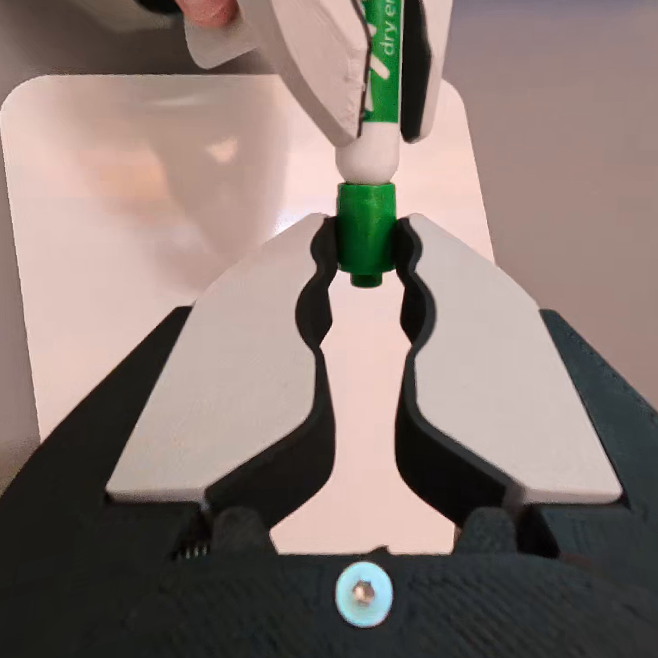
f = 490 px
Query: Of pixel (517, 166) and pixel (583, 374), which has the smaller depth?
Result: From the camera's viewpoint, the closer of pixel (517, 166) and pixel (583, 374) is pixel (583, 374).
Query: So how far away from us is pixel (316, 501) in this picture?
Result: In this image, the depth of pixel (316, 501) is roughly 24.6 centimeters.
Query: If I'm looking through this camera, how far away is pixel (135, 5)?
Result: The scene depth at pixel (135, 5) is 21.7 centimeters.
Query: Looking at this photo, what's the depth of pixel (160, 35)?
Result: From the look of it, pixel (160, 35) is 22.0 centimeters from the camera.
Query: depth from camera for pixel (627, 460)
Result: From the look of it, pixel (627, 460) is 6.8 centimeters from the camera.
